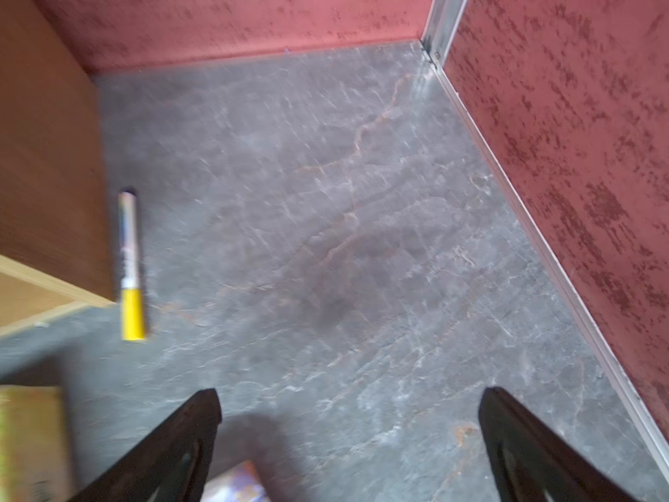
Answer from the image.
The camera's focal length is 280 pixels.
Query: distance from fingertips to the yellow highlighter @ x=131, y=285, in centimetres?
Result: About 22.7 centimetres.
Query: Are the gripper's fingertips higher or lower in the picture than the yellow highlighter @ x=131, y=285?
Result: Lower.
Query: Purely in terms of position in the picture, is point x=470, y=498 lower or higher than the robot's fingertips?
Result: Lower.
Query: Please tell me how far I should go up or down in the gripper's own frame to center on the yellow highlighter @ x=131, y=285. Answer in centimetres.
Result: 4.4 centimetres down.
